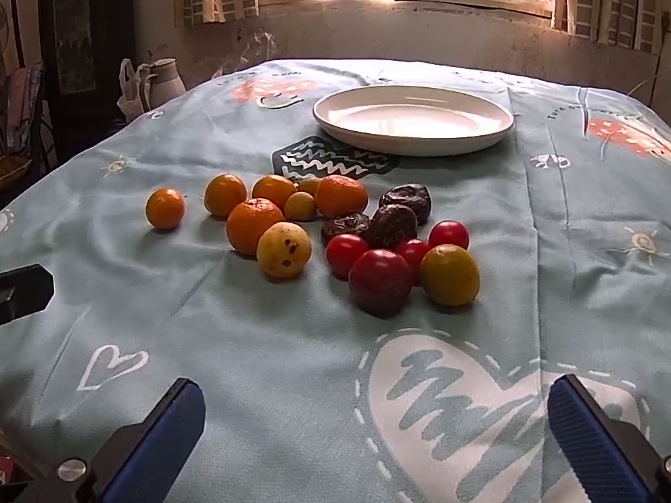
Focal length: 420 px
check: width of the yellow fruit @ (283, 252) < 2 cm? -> no
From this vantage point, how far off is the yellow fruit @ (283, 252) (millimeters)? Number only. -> 277
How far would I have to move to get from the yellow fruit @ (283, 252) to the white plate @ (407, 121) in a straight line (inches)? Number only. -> 13.3
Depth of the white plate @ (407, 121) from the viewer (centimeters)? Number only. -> 54.0
